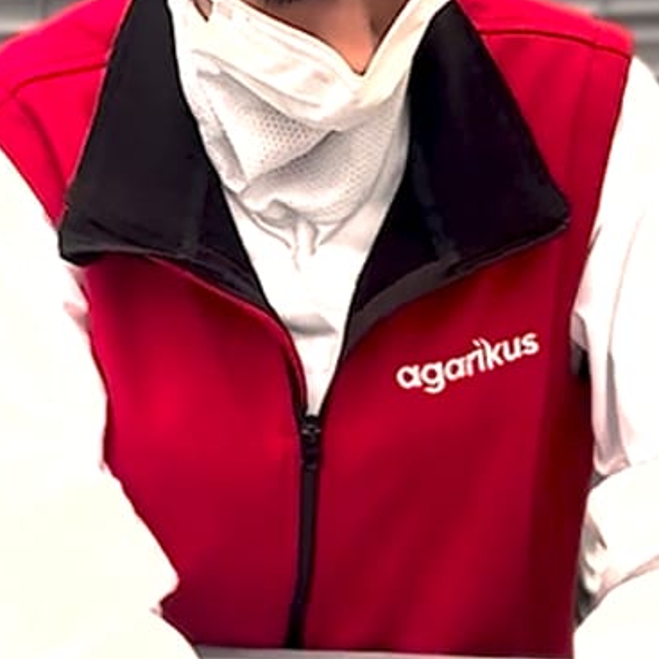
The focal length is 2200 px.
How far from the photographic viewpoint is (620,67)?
1.24 m

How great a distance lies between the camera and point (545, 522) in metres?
1.32

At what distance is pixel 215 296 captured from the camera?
119 centimetres

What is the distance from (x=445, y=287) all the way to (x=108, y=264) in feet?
0.61

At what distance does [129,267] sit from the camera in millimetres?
1189

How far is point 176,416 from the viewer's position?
121 cm

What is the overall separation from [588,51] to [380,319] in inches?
8.0

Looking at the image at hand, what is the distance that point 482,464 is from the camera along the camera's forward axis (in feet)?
4.18

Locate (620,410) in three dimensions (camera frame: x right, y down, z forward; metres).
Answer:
(0.16, 0.04, 1.21)

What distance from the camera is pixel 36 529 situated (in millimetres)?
1117

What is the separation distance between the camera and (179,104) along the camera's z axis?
3.90 feet

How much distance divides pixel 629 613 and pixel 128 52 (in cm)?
40

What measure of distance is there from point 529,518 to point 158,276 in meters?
0.28

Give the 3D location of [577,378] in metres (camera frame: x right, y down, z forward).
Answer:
(0.15, 0.03, 1.28)

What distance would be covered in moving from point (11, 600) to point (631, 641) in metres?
0.31

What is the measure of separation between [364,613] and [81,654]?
26 centimetres

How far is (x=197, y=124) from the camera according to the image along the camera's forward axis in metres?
1.19

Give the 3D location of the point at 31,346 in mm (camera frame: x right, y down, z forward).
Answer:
(-157, 9, 1168)
